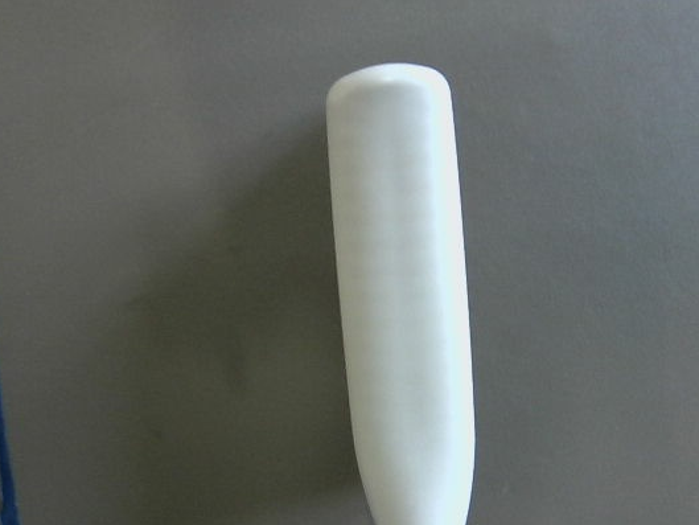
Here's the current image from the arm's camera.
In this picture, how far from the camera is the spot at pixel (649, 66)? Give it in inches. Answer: The spot at pixel (649, 66) sits about 9.4 in away.
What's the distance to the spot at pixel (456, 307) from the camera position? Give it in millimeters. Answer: Roughly 198 mm from the viewpoint.
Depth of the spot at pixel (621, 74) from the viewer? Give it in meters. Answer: It's roughly 0.239 m from the lens.
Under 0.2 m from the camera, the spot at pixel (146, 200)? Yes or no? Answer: No.
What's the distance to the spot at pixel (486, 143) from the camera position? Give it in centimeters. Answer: It's about 24.4 cm away.
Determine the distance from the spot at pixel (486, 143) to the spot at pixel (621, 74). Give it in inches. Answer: That's roughly 2.3 in.
